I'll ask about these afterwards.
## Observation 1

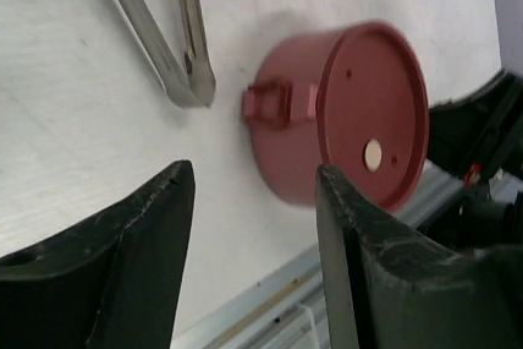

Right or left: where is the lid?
Right.
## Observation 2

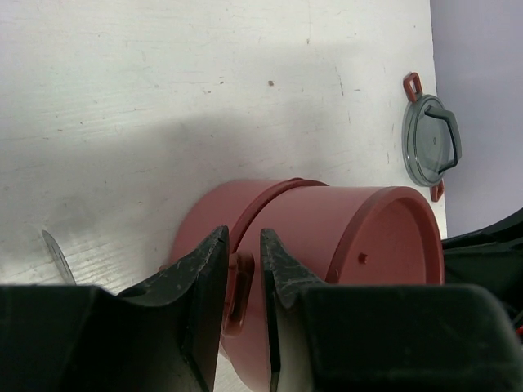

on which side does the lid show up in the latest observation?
Right.
